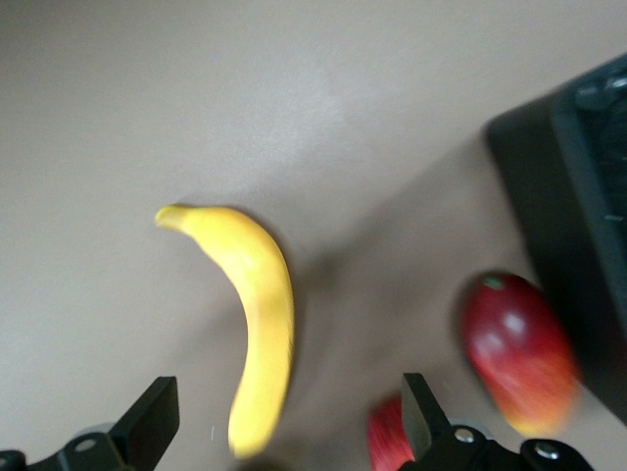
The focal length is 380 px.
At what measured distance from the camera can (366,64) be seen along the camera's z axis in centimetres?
25.5

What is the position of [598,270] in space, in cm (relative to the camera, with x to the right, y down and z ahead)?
(15.0, 1.6, 20.1)

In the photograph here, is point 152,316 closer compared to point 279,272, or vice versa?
point 279,272

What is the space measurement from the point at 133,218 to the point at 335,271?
0.494 ft

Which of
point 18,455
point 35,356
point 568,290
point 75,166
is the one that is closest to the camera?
point 18,455

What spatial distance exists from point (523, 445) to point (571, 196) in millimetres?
146

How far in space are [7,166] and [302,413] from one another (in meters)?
0.282

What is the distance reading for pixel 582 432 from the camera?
1.013 feet

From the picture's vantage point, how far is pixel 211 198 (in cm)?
27.0

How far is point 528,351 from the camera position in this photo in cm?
23.6

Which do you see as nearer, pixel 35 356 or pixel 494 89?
pixel 494 89

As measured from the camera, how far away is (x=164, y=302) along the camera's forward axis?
283 mm

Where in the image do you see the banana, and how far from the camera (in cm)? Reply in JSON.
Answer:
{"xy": [249, 313], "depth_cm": 26.0}

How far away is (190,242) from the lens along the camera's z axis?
276 mm

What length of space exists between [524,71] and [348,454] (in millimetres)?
318

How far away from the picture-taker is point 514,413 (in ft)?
0.857

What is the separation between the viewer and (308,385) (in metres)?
0.298

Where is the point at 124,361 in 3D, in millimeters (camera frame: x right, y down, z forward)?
(-148, 94, 291)
